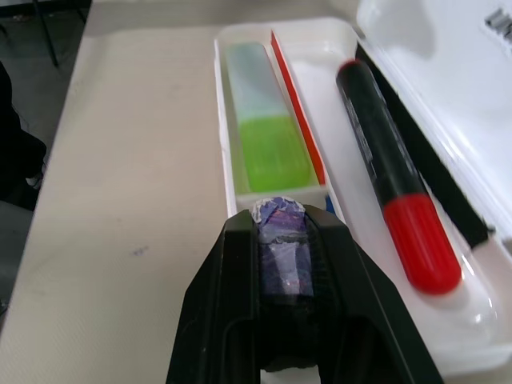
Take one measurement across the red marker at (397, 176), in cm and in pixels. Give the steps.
Physical size ≈ 1.7 cm
Edges: (374, 187), (415, 169)
Size in pixels = sqrt((415 - 374)^2 + (187 - 169)^2) = 45 px
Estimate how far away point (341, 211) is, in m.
0.130
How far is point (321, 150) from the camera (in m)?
0.164
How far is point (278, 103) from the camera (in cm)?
15.5
